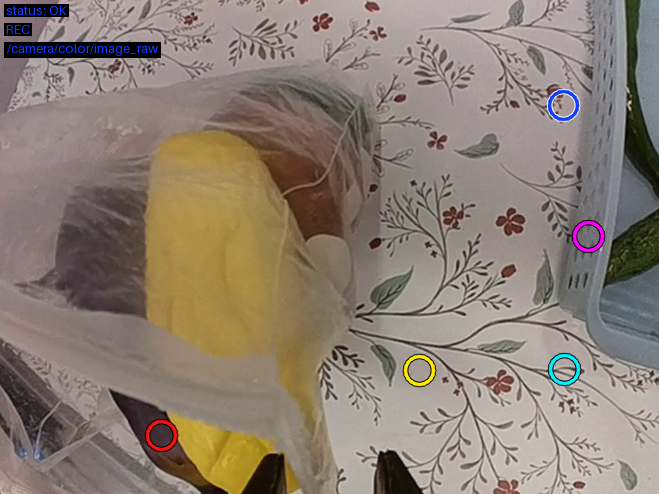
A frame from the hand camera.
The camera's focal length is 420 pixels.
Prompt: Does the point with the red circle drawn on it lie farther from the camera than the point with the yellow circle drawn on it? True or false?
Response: false

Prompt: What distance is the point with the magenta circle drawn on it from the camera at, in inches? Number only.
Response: 7

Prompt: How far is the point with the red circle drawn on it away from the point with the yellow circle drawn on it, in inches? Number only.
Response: 6

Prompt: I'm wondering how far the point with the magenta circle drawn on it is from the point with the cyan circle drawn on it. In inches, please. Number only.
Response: 3

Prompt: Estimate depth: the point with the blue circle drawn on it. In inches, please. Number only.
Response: 9

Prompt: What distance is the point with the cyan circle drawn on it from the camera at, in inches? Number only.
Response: 9

